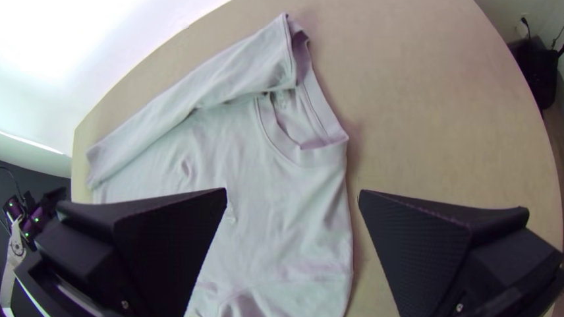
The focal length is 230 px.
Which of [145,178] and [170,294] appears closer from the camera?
[170,294]

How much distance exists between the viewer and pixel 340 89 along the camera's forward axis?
0.251 meters

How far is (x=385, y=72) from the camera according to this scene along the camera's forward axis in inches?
9.12

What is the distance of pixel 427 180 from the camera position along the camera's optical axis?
0.658 feet

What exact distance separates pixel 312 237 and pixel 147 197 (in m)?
0.295

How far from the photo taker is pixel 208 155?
30.6 centimetres

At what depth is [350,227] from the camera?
0.738 feet

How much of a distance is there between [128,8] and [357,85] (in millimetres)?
483

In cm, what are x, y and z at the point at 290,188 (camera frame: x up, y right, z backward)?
(-3.4, 0.9, -25.4)

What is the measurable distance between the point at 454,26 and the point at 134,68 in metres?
0.665

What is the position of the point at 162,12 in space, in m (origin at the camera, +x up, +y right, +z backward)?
(0.307, -0.266, -0.363)

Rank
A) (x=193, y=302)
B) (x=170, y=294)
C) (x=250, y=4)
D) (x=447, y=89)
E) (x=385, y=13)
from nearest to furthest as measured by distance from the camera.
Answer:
1. (x=170, y=294)
2. (x=447, y=89)
3. (x=385, y=13)
4. (x=193, y=302)
5. (x=250, y=4)

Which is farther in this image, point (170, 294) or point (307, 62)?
point (307, 62)

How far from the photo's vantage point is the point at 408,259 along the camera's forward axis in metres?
0.065

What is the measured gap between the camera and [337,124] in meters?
0.245

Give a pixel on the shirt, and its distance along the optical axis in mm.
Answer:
(282, 225), 252 mm

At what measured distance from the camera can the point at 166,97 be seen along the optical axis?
0.352 meters

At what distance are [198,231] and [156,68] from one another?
45.6cm
